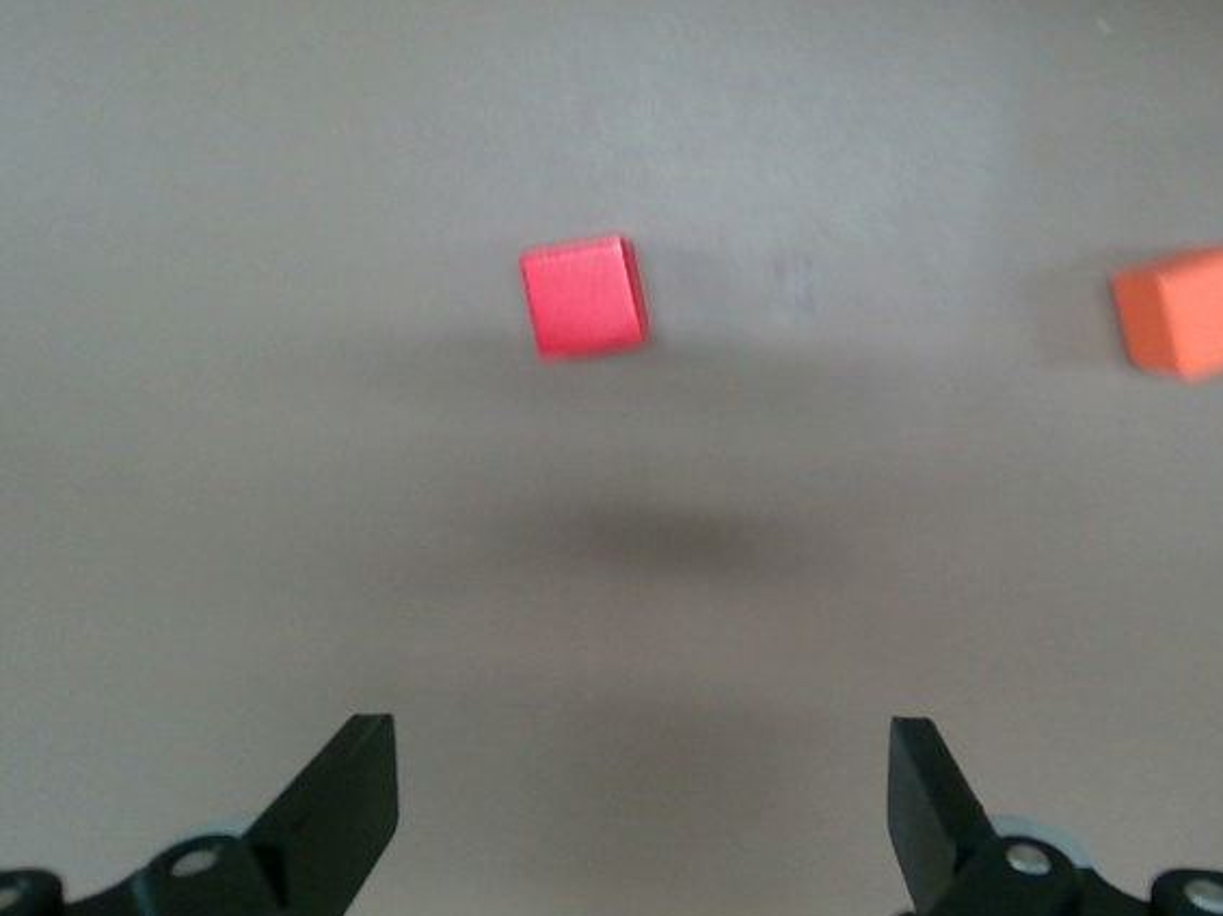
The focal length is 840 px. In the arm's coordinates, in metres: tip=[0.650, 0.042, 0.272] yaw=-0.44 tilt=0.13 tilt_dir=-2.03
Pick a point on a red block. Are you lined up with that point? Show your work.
Red block: at (584, 292)
Spot straight below the gripper: (679, 420)
Gap right in the image ≈ -0.042 m
Gap up in the image ≈ 0.070 m
Image right, in the arm's axes = (cos(yaw), sin(yaw)) = (cos(-0.44), sin(-0.44)) = (0.905, -0.426)
Image up, in the arm's axes = (-sin(yaw), cos(yaw)) = (0.426, 0.905)
Move = gap right × image right + gap up × image up = -0.042 × (0.905, -0.426) + 0.070 × (0.426, 0.905) = (-0.008, 0.081) m
Target = tip + move = (0.650, 0.042) + (-0.008, 0.081) = (0.642, 0.123) m
Distance to move = √((-0.008)² + 0.081²) = 0.081 m
Lined up (within 0.02 m)? 0.081 ≥ 0.02, so no
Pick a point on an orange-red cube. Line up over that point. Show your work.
Orange-red cube: at (1198, 307)
Spot straight below the gripper: (679, 420)
Gap right in the image ≈ 0.243 m
Gap up in the image ≈ 0.057 m
Image right, in the arm's axes = (cos(yaw), sin(yaw)) = (cos(-0.44), sin(-0.44)) = (0.905, -0.426)
Image up, in the arm's axes = (-sin(yaw), cos(yaw)) = (0.426, 0.905)
Move = gap right × image right + gap up × image up = 0.243 × (0.905, -0.426) + 0.057 × (0.426, 0.905) = (0.244, -0.052) m
Target = tip + move = (0.650, 0.042) + (0.244, -0.052) = (0.894, -0.010) m
Distance to move = √(0.244² + (-0.052)²) = 0.249 m
Lined up already (within 0.02 m)? 0.249 ≥ 0.02, so no
